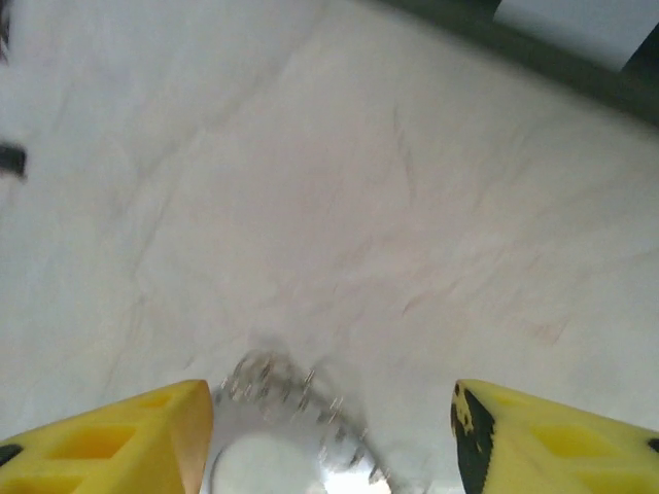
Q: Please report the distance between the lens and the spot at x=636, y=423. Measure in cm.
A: About 13.7 cm.
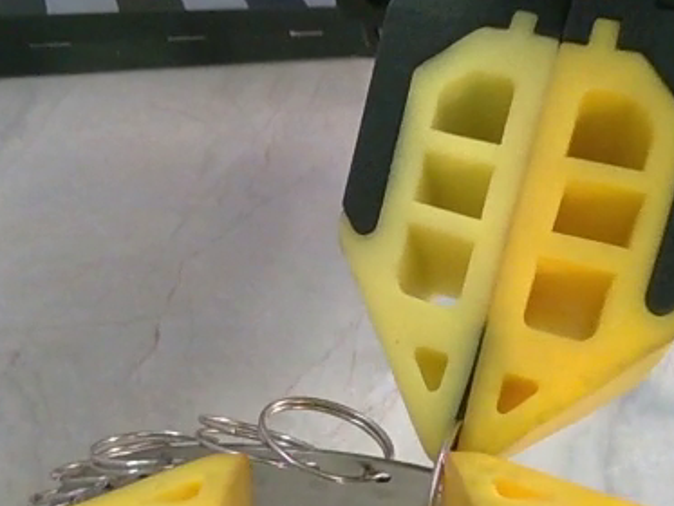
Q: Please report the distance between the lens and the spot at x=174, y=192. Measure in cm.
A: About 36.5 cm.
